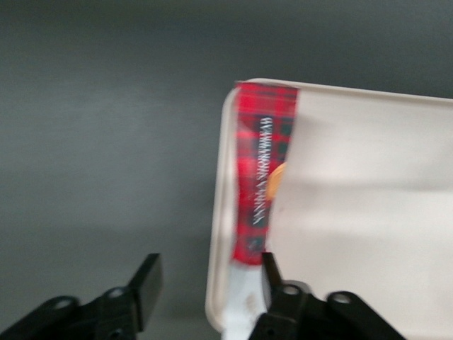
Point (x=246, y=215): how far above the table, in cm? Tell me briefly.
It's 9.5cm up.
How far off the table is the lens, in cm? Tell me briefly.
It's 26.6cm up.
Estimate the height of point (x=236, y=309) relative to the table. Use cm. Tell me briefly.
It's 8.3cm up.
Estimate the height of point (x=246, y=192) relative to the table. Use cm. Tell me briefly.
Its height is 9.5cm.
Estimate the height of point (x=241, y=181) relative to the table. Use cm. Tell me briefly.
Its height is 9.2cm.
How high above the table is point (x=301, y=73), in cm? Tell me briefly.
Its height is 0.0cm.
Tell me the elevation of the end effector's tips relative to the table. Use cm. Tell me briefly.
The tips are 10.8cm up.
